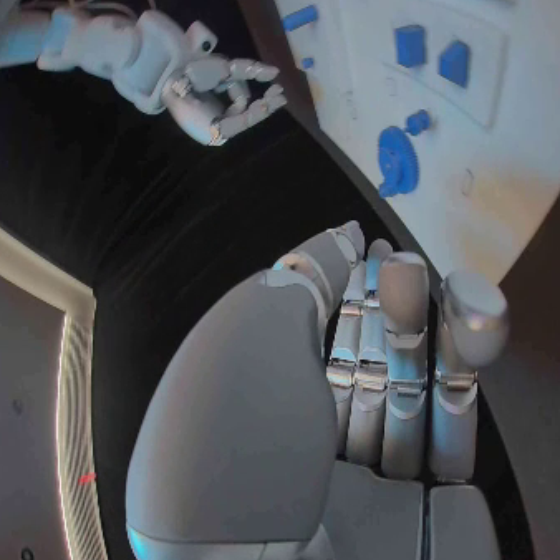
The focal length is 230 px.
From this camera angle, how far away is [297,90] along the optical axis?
44.2cm

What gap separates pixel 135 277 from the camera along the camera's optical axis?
132.5cm

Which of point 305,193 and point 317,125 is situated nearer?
point 317,125

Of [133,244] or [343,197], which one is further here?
[133,244]

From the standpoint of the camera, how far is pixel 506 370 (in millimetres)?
159

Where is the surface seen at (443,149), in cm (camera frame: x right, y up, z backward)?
(13.0, 9.3, -14.8)

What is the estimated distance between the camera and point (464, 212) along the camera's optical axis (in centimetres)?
15.2

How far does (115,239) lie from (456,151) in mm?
2034

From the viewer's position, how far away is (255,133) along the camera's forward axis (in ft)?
3.910

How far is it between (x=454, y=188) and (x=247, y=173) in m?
1.045

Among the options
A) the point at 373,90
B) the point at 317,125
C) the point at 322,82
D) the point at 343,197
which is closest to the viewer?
the point at 373,90

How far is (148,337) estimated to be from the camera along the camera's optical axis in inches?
41.15

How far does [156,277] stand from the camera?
1177 millimetres

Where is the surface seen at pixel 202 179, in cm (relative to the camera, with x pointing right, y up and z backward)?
(-45.5, 48.1, -127.3)

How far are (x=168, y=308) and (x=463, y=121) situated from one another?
1150 mm

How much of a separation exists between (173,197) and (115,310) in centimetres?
73.3

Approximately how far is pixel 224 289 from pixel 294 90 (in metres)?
0.612

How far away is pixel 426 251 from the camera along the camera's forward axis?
0.251 m

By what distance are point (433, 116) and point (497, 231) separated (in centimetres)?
8.8

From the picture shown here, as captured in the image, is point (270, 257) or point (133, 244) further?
point (133, 244)

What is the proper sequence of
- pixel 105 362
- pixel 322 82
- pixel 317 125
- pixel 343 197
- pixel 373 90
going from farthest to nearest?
1. pixel 105 362
2. pixel 343 197
3. pixel 317 125
4. pixel 322 82
5. pixel 373 90

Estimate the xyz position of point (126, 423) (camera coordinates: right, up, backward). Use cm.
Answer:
(-83.0, -56.0, -93.8)

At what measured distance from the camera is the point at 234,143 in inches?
49.01
